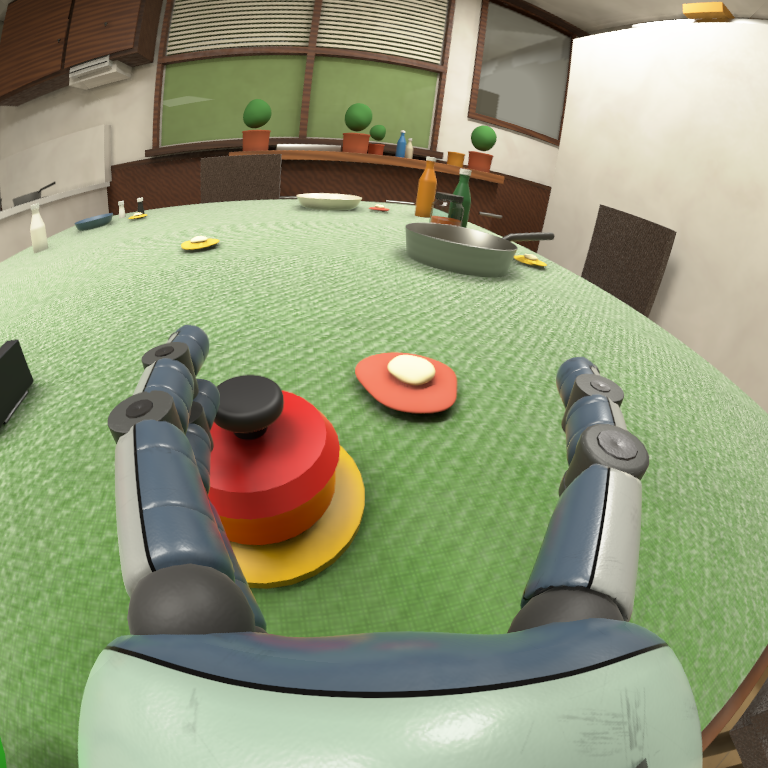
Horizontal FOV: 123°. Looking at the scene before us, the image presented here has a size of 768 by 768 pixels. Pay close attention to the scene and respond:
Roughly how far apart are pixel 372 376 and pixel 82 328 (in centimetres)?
38.5

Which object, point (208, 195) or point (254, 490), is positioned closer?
point (254, 490)

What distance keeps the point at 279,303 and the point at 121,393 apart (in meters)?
0.231

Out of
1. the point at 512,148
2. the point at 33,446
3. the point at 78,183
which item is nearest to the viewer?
the point at 33,446

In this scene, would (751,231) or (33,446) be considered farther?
(751,231)

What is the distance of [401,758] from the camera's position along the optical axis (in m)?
0.017

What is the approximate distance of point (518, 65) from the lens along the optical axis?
2.201m

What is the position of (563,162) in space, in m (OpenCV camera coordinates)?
(1.162, -1.434, 1.798)

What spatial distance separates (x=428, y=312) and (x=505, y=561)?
1.109 ft

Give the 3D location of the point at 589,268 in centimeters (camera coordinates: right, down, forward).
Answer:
(105.5, -59.3, 155.9)

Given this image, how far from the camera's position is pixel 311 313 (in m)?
0.414

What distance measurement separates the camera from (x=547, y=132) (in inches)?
104.30

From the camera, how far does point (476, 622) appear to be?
0.144m

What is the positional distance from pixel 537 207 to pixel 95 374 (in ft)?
12.688

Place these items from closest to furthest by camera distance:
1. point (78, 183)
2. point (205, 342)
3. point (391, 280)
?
1. point (205, 342)
2. point (391, 280)
3. point (78, 183)

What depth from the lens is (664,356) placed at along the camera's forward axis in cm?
45.9

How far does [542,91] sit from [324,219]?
317.4 centimetres

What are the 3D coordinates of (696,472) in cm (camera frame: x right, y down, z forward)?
(29.6, 8.4, 24.0)

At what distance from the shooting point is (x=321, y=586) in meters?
0.155

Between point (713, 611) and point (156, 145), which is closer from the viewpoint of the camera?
point (713, 611)

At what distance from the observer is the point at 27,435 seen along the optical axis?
0.620 ft

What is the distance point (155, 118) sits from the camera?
6.062 feet

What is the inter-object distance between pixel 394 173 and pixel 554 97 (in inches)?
85.78
